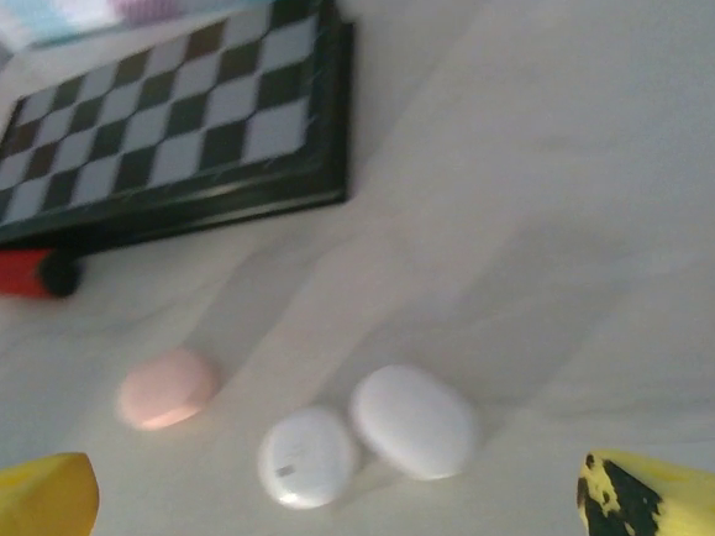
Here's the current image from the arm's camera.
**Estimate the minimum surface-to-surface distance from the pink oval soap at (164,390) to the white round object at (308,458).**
2.0 inches

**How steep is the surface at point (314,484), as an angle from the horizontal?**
23°

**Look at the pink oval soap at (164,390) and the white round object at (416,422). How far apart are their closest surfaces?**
3.8 inches

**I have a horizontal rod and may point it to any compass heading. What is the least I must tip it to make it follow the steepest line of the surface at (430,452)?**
7°

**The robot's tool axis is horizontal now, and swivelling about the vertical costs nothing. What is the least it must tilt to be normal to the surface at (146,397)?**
83°

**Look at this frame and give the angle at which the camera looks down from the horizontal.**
56°

